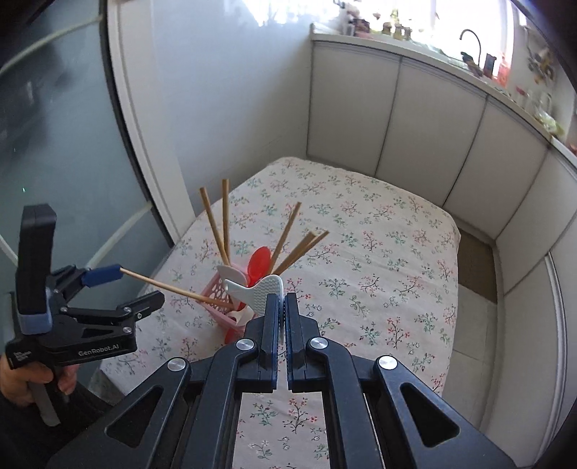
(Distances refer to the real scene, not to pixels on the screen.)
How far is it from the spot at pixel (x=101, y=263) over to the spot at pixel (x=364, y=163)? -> 1123 mm
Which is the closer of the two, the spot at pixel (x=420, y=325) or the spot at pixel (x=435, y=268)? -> the spot at pixel (x=420, y=325)
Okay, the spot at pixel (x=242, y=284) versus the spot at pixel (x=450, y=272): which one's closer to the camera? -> the spot at pixel (x=242, y=284)
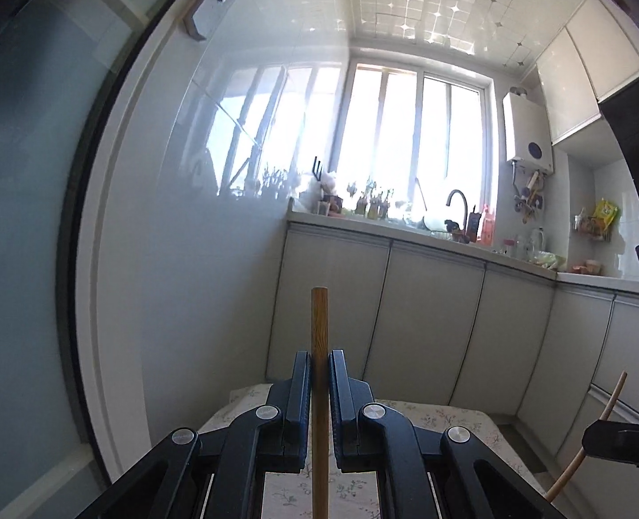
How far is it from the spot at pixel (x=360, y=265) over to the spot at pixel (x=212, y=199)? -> 632 mm
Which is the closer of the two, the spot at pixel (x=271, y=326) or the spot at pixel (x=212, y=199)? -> the spot at pixel (x=212, y=199)
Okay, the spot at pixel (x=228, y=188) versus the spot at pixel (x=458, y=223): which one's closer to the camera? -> the spot at pixel (x=228, y=188)
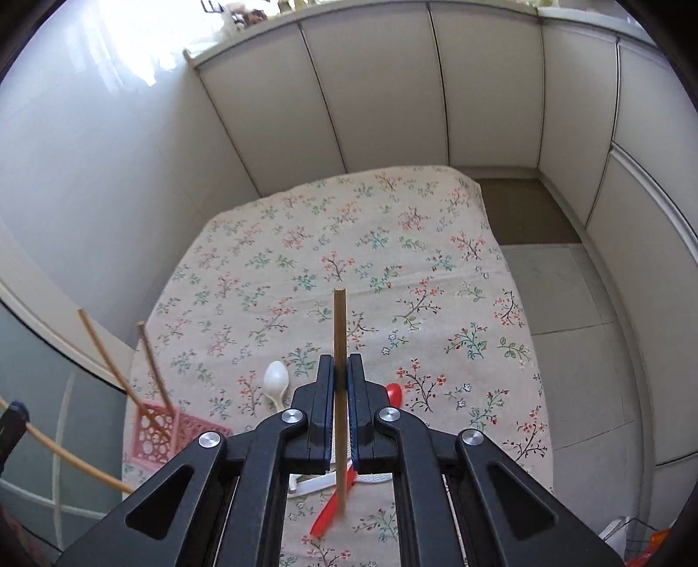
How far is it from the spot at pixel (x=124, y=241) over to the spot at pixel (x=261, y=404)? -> 516 mm
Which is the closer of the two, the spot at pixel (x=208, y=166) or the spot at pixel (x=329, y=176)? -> the spot at pixel (x=208, y=166)
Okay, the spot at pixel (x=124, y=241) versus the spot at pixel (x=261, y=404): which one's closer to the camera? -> the spot at pixel (x=261, y=404)
